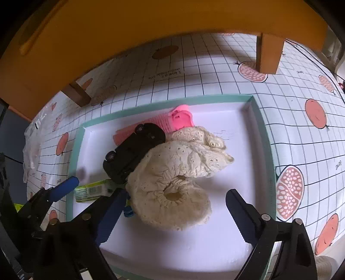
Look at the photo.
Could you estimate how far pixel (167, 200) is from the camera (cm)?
11.4
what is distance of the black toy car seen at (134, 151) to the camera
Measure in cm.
12.9
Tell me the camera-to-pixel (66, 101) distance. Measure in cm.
34.7
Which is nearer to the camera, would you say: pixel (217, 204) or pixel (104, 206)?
pixel (104, 206)
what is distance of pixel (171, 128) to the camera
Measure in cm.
15.2
